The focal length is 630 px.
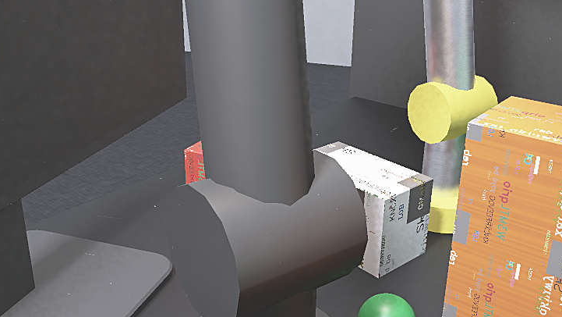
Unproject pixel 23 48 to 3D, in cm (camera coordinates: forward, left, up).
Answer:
(44.8, 18.3, 7.8)

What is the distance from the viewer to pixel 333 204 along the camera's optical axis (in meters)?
0.36

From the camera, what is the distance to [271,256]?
13.31 inches

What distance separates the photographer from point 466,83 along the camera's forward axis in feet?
1.90

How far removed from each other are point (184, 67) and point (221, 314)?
39.1 centimetres

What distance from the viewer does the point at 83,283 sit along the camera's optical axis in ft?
1.70

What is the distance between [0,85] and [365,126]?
573mm

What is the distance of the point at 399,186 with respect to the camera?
1.774 feet

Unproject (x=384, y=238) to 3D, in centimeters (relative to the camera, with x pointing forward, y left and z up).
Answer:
(53.5, -8.9, -6.8)

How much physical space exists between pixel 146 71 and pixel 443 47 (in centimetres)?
28.4

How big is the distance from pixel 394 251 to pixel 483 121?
0.867ft

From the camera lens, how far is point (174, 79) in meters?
0.67

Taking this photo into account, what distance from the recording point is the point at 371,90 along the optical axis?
1023 mm

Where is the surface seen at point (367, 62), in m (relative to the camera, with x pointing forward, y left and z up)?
(1.013, -0.141, 0.155)

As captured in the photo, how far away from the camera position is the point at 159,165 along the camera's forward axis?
2451mm

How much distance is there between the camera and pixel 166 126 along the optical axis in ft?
9.39
